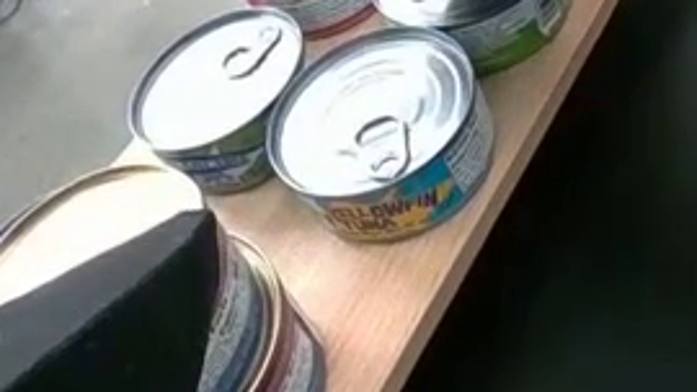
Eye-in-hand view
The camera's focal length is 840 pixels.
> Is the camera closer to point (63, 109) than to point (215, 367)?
Nope.
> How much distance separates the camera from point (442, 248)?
30.8 centimetres.
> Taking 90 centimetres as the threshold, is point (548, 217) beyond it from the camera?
Nope.
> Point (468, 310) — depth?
34.4 centimetres.
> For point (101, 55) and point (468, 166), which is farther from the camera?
Point (101, 55).
